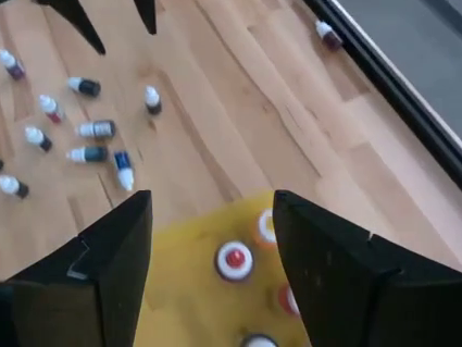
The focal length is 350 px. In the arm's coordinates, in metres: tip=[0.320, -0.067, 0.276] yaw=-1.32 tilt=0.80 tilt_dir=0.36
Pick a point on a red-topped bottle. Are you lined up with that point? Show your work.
Red-topped bottle: at (233, 258)
Spot straight below the gripper: (227, 272)
Offset right in the image ≈ 0.005 m
Offset up in the image ≈ 0.010 m
Image right, in the arm's axes = (cos(yaw), sin(yaw)) = (cos(-1.32), sin(-1.32)) = (0.248, -0.969)
Image up, in the arm's axes = (-sin(yaw), cos(yaw)) = (0.969, 0.248)
Move = offset right * image right + offset up * image up = 0.005 * (0.248, -0.969) + 0.010 * (0.969, 0.248) = (0.011, -0.002) m
Target = tip + move = (0.320, -0.067) + (0.011, -0.002) = (0.331, -0.069) m
Distance to move = sqrt(0.011^2 + (-0.002)^2) = 0.011 m
Lined up (within 0.02 m)? 0.011 < 0.02, so yes
